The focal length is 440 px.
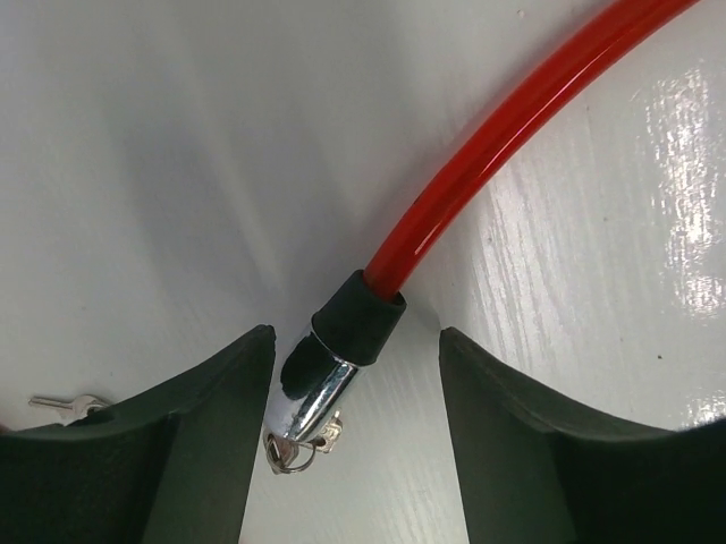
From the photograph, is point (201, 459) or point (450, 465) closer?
point (201, 459)

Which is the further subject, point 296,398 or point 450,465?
point 450,465

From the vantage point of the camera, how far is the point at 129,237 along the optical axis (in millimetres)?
149

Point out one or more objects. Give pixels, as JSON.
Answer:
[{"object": "wire ring", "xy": [297, 451]}]

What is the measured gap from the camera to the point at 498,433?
3.53 inches

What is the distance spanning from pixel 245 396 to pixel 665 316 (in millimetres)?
134

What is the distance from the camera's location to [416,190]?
13.6 centimetres

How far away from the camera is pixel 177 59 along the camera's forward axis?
0.128 m

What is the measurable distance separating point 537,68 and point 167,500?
12.7 cm

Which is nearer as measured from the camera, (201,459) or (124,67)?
(201,459)

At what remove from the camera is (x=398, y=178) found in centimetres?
13.5

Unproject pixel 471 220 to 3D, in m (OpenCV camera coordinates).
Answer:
(0.033, -0.018, 0.137)

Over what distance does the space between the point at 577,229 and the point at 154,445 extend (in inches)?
4.97

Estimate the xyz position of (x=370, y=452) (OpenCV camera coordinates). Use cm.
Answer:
(0.2, 6.9, 17.4)

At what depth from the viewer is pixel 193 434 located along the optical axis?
0.082 m

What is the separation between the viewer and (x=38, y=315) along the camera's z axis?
164 millimetres

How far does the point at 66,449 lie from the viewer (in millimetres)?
47

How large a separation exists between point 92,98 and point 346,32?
8.0cm
